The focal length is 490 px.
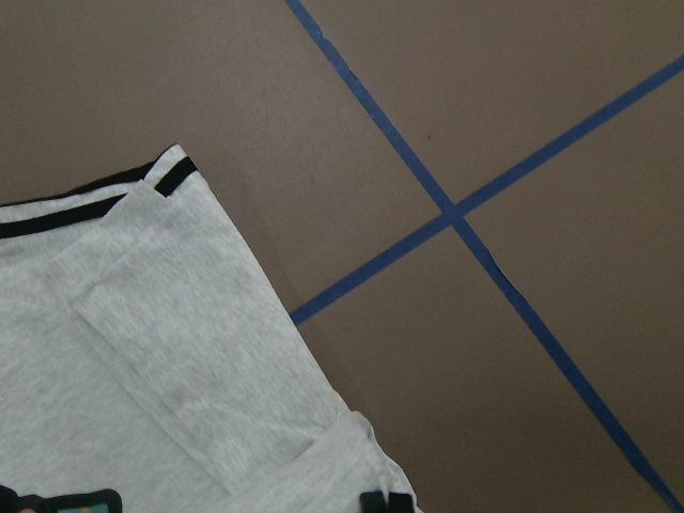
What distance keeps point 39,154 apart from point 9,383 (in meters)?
0.17

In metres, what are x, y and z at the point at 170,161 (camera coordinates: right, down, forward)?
(-0.121, -0.065, 0.345)

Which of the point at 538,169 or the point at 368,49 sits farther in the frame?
the point at 368,49

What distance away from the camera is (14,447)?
12.17 inches

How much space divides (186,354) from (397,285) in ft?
0.47

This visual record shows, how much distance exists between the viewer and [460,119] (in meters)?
0.37

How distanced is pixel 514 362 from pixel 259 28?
0.32 metres

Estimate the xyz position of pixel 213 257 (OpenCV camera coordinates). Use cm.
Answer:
(-8.7, 0.1, 33.1)

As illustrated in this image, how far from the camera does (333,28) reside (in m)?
0.39

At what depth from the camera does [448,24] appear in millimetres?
389

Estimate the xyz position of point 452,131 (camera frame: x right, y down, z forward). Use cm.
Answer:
(8.0, -9.1, 36.4)

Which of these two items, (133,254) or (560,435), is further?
(133,254)

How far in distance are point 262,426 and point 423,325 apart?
12.1cm

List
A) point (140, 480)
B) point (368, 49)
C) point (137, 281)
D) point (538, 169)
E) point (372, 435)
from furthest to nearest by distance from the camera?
point (368, 49) → point (538, 169) → point (137, 281) → point (140, 480) → point (372, 435)

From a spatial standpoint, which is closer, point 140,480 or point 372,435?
point 372,435

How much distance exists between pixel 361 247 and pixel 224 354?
0.12m

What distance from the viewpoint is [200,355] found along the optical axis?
1.039 ft

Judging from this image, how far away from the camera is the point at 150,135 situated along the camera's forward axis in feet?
1.21

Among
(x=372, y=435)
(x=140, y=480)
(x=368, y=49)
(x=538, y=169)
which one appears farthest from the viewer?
(x=368, y=49)

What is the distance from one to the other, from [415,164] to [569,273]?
130 mm

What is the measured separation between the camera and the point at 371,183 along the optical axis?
1.163 ft

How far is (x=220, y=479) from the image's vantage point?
29.9cm

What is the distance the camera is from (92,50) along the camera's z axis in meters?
0.39
